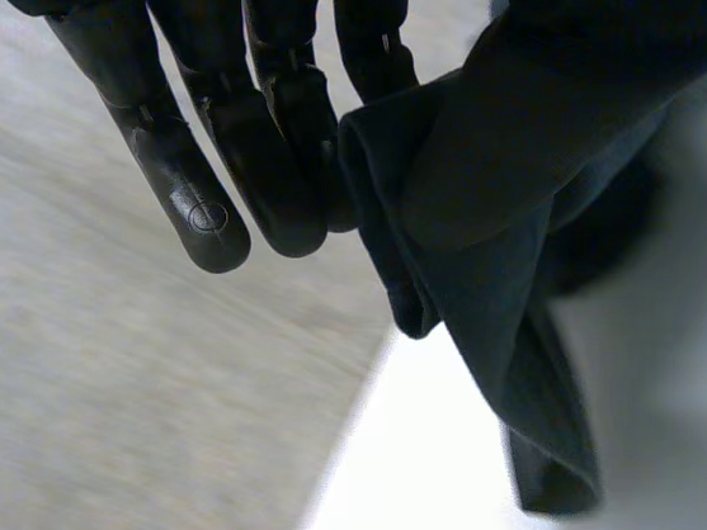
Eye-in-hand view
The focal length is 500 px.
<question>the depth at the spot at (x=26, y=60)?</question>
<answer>62.6 cm.</answer>
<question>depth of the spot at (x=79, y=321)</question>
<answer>57.4 cm.</answer>
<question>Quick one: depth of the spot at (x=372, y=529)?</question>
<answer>41.2 cm.</answer>
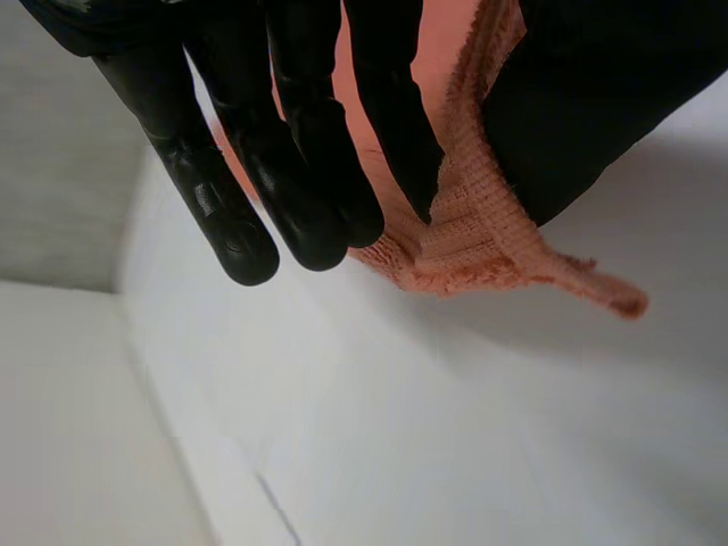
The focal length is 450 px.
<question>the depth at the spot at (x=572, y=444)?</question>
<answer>16.2 cm.</answer>
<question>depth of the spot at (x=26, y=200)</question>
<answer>61.7 cm.</answer>
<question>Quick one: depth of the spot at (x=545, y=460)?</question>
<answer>16.8 cm.</answer>
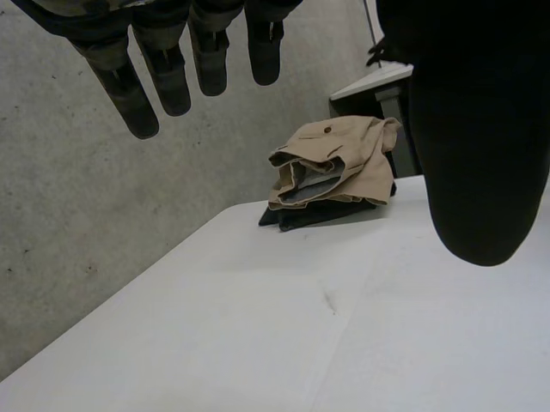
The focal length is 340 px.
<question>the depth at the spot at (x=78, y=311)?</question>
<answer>66.0 cm.</answer>
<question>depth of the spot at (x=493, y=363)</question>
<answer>28.2 cm.</answer>
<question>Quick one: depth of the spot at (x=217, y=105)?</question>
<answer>105.1 cm.</answer>
